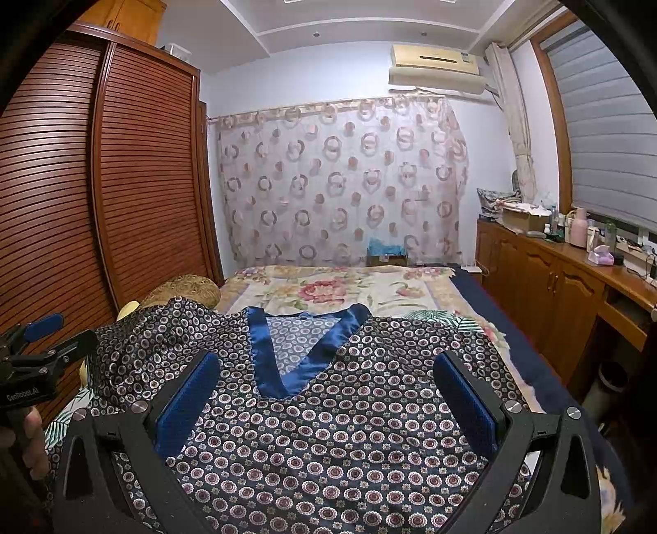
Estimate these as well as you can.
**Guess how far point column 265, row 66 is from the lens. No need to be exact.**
1.81 meters

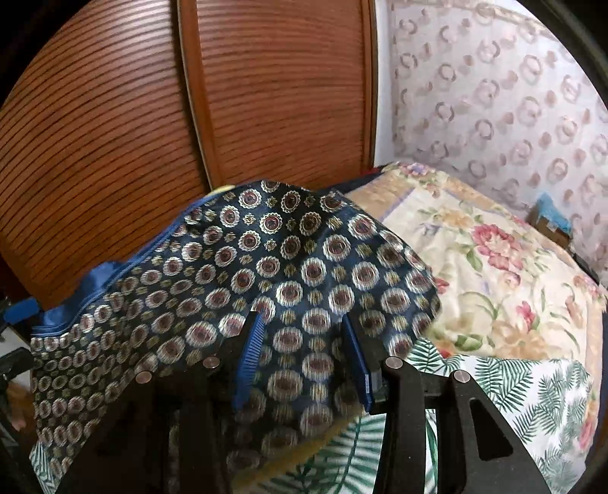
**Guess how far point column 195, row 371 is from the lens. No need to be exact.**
0.06 meters

